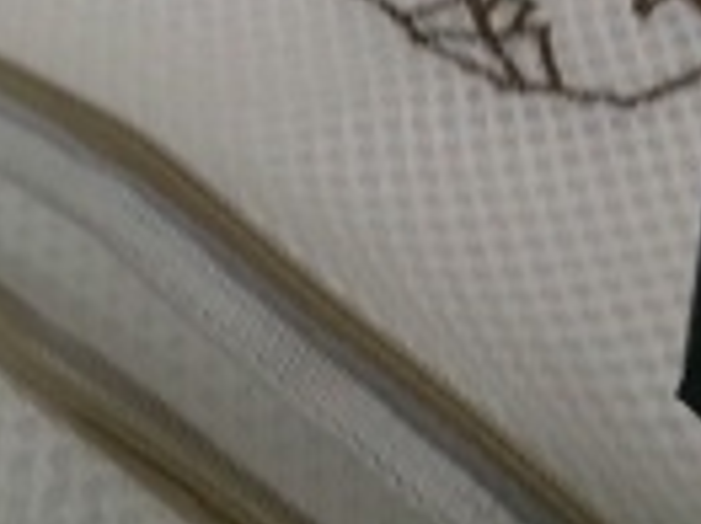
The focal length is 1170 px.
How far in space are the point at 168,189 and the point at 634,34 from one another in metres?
0.067

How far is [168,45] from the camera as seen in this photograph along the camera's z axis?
0.160 meters

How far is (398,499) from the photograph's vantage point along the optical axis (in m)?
0.129

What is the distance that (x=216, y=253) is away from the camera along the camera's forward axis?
0.464 feet

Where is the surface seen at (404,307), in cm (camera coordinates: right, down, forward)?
(0.6, 0.5, 14.1)

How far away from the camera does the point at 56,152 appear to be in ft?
0.491

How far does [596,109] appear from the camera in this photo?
0.506 ft

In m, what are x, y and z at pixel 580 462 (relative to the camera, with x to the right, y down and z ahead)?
(0.025, 0.022, 0.132)

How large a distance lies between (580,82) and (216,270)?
0.181 feet

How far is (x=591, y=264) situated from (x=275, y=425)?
0.043 meters

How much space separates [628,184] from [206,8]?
63 mm

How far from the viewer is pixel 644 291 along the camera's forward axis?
0.142m

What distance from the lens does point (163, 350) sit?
0.139 metres

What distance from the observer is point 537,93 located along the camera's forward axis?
156 mm

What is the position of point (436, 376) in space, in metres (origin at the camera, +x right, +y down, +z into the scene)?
(0.009, 0.013, 0.134)

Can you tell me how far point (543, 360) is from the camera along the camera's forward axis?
0.138 m
